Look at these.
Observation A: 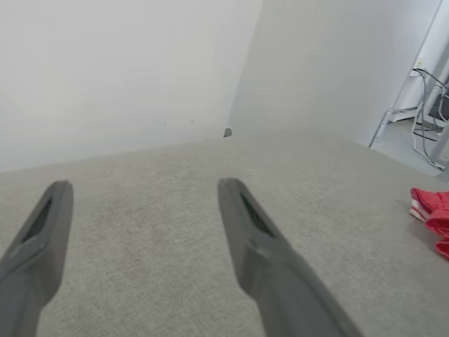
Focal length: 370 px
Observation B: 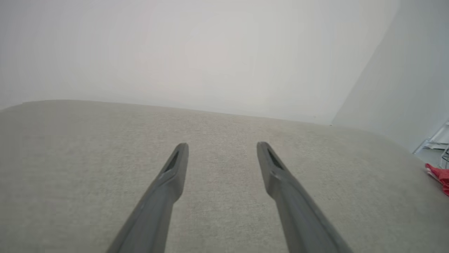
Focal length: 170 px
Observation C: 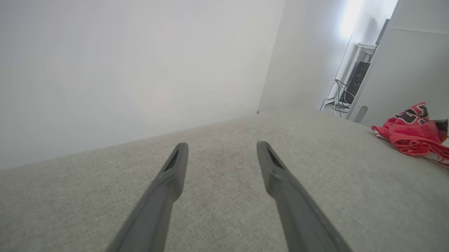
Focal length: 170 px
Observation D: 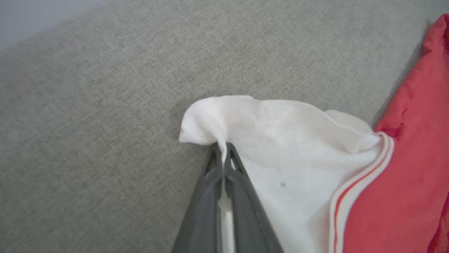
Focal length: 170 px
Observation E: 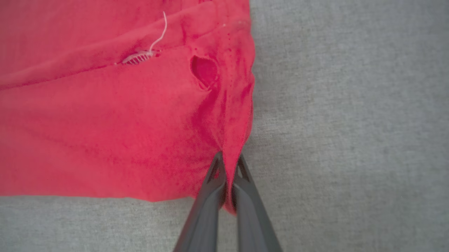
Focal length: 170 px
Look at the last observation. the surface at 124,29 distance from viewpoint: 0.114m
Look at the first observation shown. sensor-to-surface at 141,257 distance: 0.257m
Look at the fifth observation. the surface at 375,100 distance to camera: 0.096m
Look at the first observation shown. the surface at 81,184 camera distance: 0.319m
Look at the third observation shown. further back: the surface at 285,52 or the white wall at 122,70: the surface at 285,52
